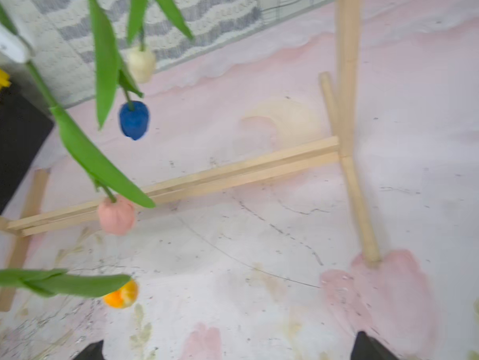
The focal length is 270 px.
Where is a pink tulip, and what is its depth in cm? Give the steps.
Location: (381, 301)
Endpoints: (340, 325), (431, 291)
Apparent size = sqrt((431 - 340)**2 + (325 - 291)**2) = 97 px
Real size ~ 9.3 cm
Distance from the camera = focal length * real size / apparent size = 270 * 9.3 / 97 = 25.9 cm
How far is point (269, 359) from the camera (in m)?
0.29
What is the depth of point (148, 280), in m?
0.39
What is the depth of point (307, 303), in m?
0.30
